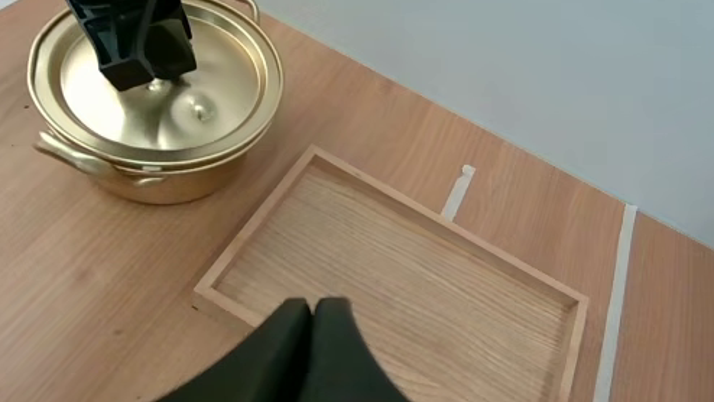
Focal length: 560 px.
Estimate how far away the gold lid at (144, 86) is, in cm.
38.5
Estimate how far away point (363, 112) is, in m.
0.544
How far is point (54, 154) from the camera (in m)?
0.329
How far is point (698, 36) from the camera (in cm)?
42.5
